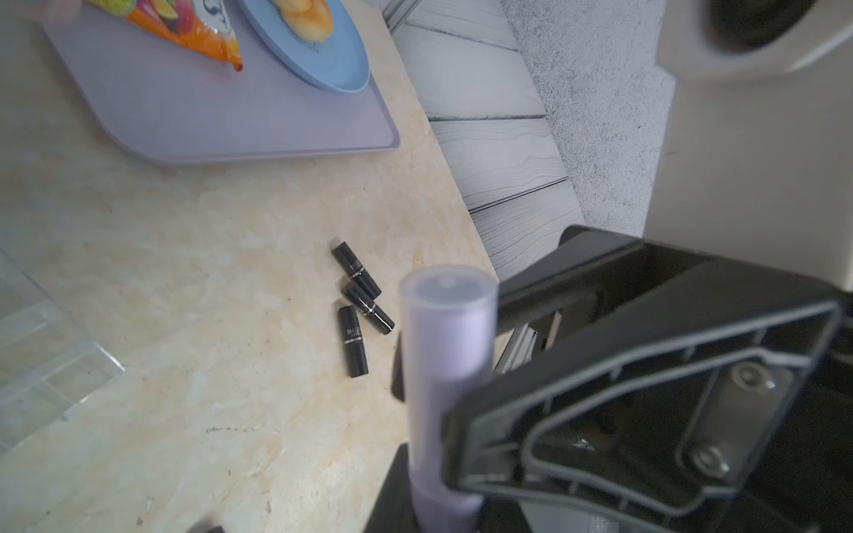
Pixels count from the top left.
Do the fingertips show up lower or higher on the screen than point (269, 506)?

In the picture, the fingertips appear higher than point (269, 506).

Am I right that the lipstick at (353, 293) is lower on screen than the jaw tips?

No.

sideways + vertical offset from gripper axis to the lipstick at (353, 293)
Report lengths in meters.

Shift 0.097 m left and 0.081 m down.

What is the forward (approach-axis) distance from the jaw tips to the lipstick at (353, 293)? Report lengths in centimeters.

24.5 cm from the fingertips.

